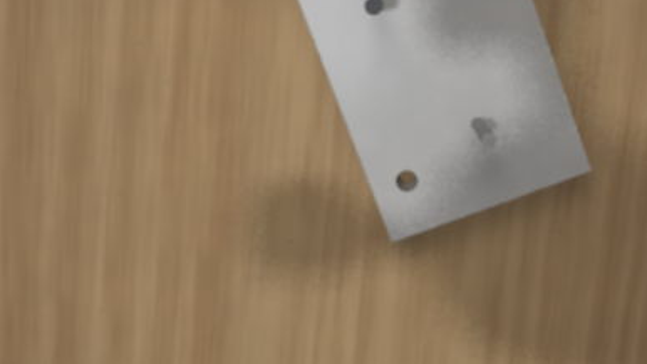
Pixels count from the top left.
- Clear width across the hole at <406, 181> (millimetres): 8 millimetres
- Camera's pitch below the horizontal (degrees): 76 deg
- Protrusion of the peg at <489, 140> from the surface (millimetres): 31 millimetres
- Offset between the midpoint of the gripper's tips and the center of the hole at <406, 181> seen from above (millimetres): 1 millimetre
